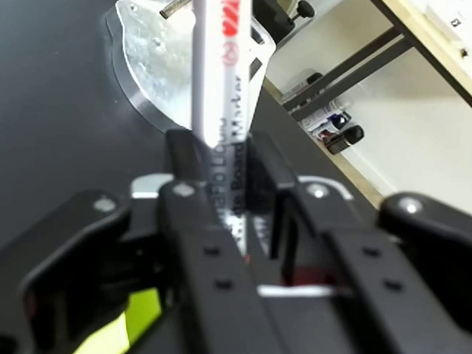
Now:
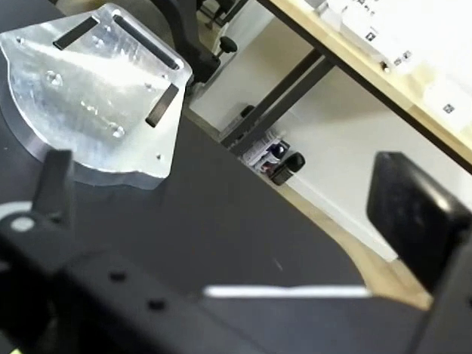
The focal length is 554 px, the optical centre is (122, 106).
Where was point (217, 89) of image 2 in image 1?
[287, 52]
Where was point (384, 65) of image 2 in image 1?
[464, 52]
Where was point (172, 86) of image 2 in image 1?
[256, 60]
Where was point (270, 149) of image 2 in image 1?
[331, 118]
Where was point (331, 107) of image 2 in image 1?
[400, 85]
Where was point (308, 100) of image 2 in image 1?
[378, 76]
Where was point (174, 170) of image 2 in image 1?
[250, 137]
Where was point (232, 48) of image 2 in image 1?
[309, 14]
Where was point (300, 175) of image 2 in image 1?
[357, 147]
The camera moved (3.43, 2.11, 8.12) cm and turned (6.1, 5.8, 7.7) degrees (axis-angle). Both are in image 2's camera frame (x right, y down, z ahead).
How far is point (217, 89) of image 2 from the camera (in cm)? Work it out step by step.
Same point in image 1: (287, 52)
Lens distortion: small
Without the rotation = (287, 52) rotated by (-6.1, -5.8, -7.7) degrees = (222, 94)
Shift in x = 222 − 217 = 5 px, too small to triangulate
Depth ≈ 228.8 cm
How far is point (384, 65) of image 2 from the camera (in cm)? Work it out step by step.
Same point in image 1: (464, 52)
Lens distortion: small
Without the rotation = (464, 52) rotated by (-6.1, -5.8, -7.7) degrees = (383, 73)
Shift in y = 73 − 65 = 8 px, too small to triangulate
Depth ≈ 154.5 cm
